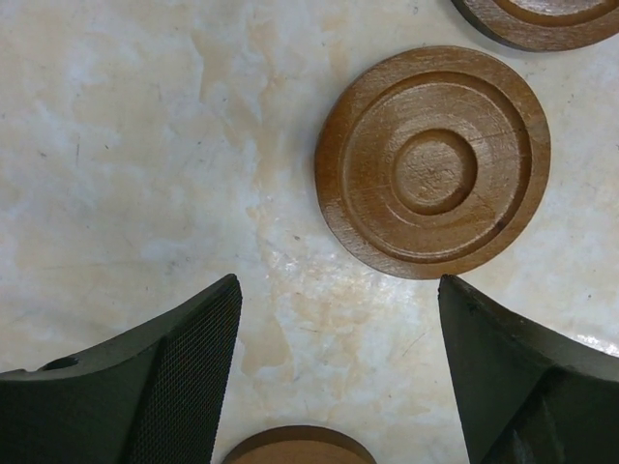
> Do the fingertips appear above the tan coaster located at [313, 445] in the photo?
Yes.
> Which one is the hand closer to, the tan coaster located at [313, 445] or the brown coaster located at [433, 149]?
The brown coaster.
